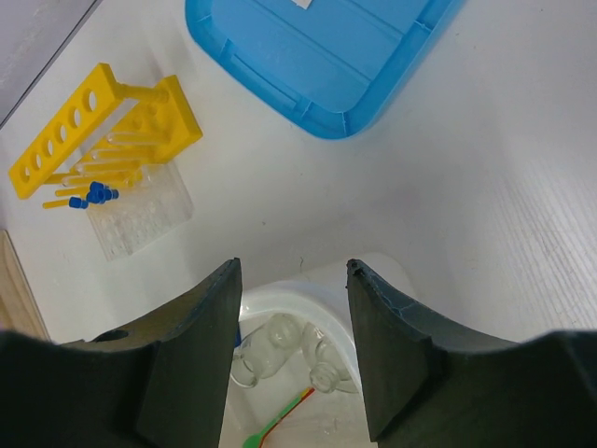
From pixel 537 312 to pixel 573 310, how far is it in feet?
0.075

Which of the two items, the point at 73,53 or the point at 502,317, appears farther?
the point at 73,53

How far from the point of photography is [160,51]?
41.7cm

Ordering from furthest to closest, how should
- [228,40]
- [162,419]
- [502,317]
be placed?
[228,40] → [502,317] → [162,419]

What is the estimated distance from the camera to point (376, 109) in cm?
30.5

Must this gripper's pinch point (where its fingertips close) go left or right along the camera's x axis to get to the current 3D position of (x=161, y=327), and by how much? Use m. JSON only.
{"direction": "left", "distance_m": 0.028}

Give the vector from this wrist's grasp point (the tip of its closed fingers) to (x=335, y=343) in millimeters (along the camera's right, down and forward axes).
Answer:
(19, 37, 18)

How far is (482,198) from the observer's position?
11.32 inches

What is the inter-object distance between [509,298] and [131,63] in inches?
18.82

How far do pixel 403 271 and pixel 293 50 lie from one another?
0.733 ft

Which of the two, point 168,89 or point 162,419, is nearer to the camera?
point 162,419

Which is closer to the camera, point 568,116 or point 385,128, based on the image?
point 568,116

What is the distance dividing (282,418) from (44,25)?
587mm

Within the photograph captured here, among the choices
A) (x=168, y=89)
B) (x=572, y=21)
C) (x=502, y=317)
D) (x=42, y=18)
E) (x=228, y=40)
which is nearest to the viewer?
(x=572, y=21)

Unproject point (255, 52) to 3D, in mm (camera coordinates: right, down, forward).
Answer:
(-42, -166, 349)

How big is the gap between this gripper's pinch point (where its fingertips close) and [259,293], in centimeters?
4.2

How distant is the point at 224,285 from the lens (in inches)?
4.47

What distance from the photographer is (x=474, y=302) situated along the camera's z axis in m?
0.304

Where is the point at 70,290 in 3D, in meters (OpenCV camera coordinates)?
(-0.374, 0.107, 0.591)

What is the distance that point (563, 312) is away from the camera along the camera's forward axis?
0.902ft

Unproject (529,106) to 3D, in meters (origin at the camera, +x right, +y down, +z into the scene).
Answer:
(0.169, -0.086, 0.263)

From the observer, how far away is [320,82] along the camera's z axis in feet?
1.067

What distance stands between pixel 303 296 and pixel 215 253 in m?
0.277

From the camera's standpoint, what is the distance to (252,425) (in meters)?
0.450

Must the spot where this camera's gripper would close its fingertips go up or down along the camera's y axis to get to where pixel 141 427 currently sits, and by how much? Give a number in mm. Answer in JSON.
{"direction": "down", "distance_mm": 17}

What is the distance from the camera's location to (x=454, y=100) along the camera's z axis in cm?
28.5

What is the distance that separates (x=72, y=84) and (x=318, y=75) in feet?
1.254
